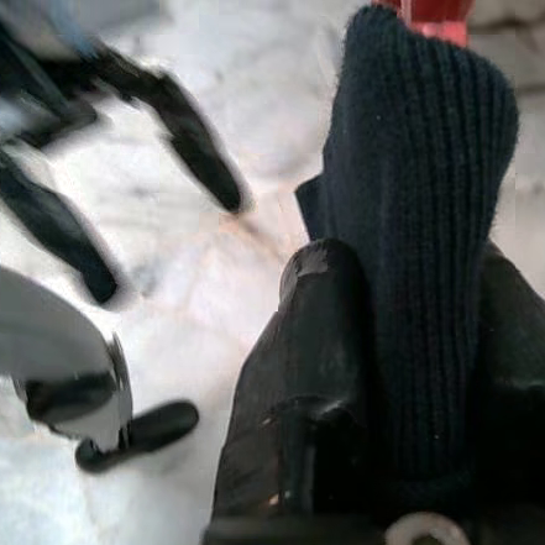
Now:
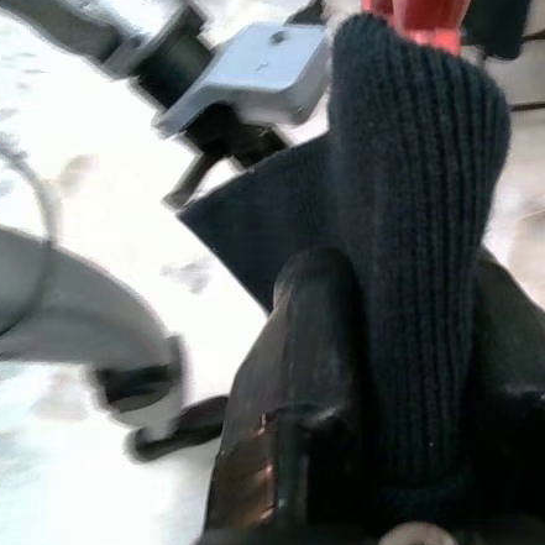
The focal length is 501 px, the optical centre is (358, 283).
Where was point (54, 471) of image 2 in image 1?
out of view
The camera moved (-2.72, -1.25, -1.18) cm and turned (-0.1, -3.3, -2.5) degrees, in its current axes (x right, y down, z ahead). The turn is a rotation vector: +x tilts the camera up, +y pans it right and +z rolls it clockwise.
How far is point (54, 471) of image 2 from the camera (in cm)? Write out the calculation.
In image 1: out of view, so can't triangulate
Estimated depth: about 83.6 cm
